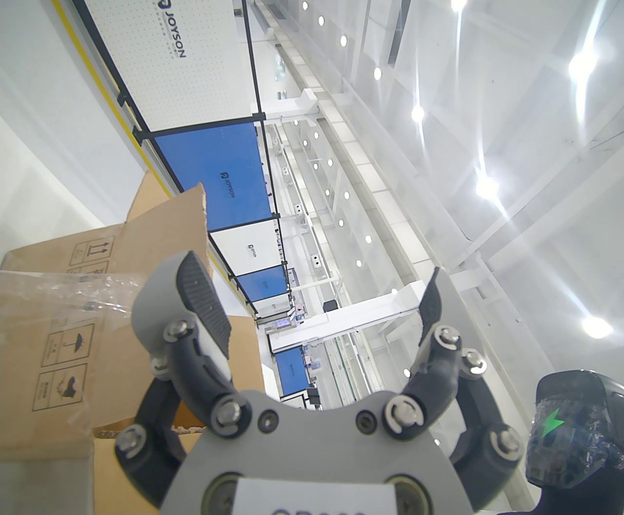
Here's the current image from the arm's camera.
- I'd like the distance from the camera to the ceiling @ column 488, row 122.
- The depth of the ceiling @ column 488, row 122 is 428.8 centimetres.
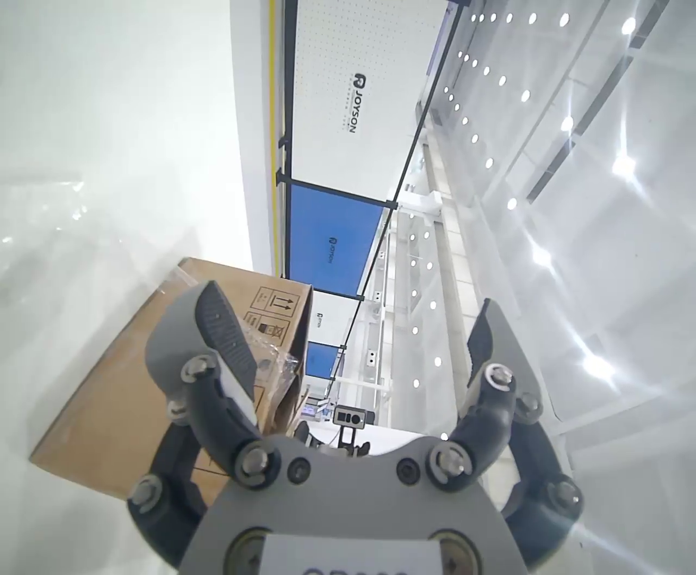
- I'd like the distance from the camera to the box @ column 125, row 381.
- The depth of the box @ column 125, row 381 is 21.5 centimetres.
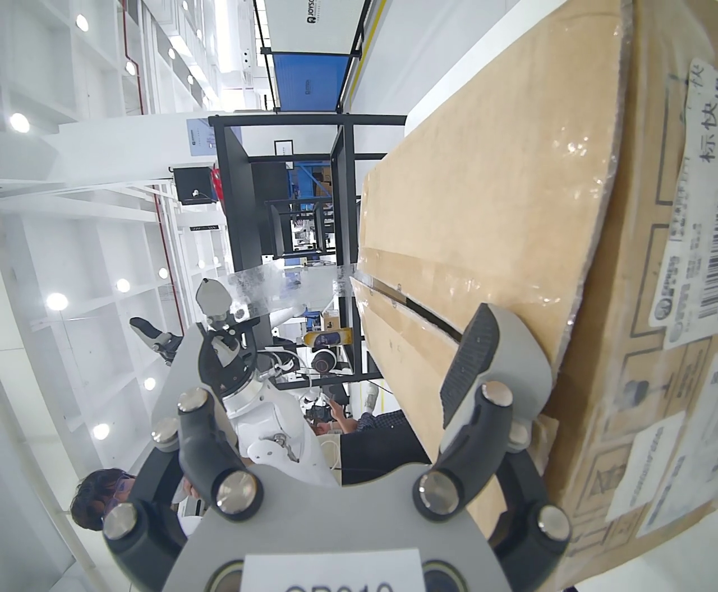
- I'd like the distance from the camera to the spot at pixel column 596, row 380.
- The depth of the spot at pixel column 596, row 380 is 8.0 centimetres.
